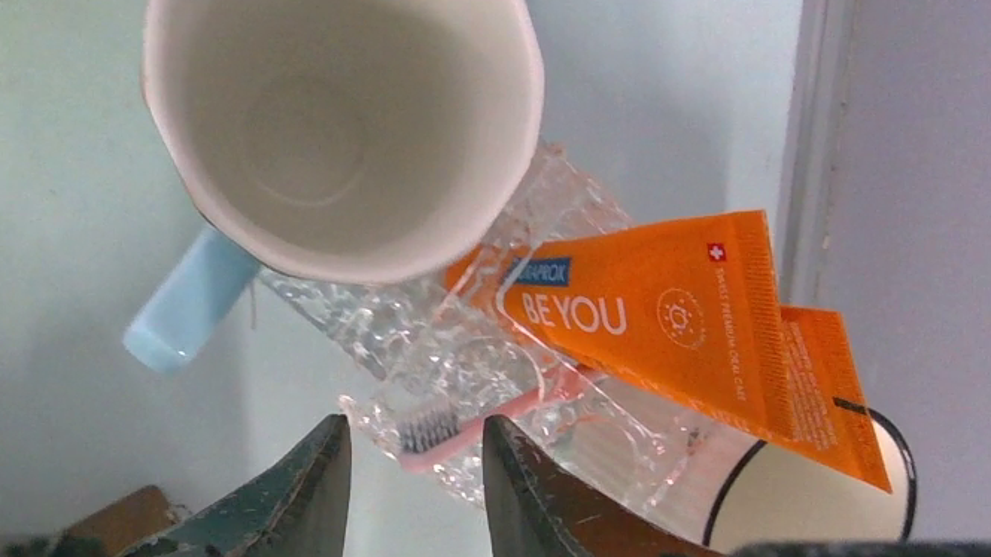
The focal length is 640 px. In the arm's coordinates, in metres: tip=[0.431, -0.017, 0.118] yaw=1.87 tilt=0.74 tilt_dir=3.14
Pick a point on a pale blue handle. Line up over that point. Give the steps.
Pale blue handle: pixel (190, 300)
Where the gripper would land: (342, 344)
Error right in the picture ≈ -0.048 m
Error up in the picture ≈ 0.030 m
Picture right, in the arm's axes = (cos(yaw), sin(yaw)) = (cos(1.87), sin(1.87)) = (-0.295, 0.956)
Picture up, in the arm's axes = (-sin(yaw), cos(yaw)) = (-0.956, -0.295)
Move = error right · picture right + error up · picture up = -0.048 · (-0.295, 0.956) + 0.030 · (-0.956, -0.295) = (-0.015, -0.055) m
New position = tip + move = (0.431, -0.017) + (-0.015, -0.055) = (0.416, -0.072) m
Distance to move = √((-0.015)² + (-0.055)²) = 0.057 m
Lined up before moving (within 0.02 m)? 0.057 ≥ 0.02, so no
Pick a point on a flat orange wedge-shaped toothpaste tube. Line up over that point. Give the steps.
Flat orange wedge-shaped toothpaste tube: pixel (651, 325)
Where the gripper would land: (342, 344)
Error right in the picture ≈ 0.054 m
Error up in the picture ≈ 0.023 m
Picture right, in the arm's axes = (cos(yaw), sin(yaw)) = (cos(1.87), sin(1.87)) = (-0.295, 0.956)
Picture up, in the arm's axes = (-sin(yaw), cos(yaw)) = (-0.956, -0.295)
Move = error right · picture right + error up · picture up = 0.054 · (-0.295, 0.956) + 0.023 · (-0.956, -0.295) = (-0.038, 0.045) m
New position = tip + move = (0.431, -0.017) + (-0.038, 0.045) = (0.393, 0.028) m
Distance to move = √((-0.038)² + 0.045²) = 0.059 m
Lined up before moving (within 0.02 m)? 0.059 ≥ 0.02, so no
